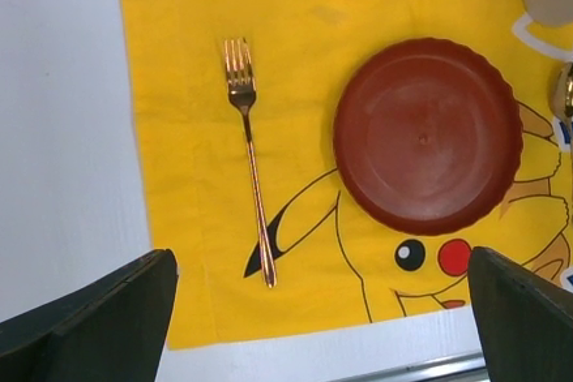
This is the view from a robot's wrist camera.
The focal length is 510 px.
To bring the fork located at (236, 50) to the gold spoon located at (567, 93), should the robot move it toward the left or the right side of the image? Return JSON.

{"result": "right"}

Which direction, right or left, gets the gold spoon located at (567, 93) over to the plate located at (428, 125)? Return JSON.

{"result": "left"}

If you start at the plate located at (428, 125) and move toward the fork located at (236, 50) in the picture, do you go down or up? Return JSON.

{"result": "up"}

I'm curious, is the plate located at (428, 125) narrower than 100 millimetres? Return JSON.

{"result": false}

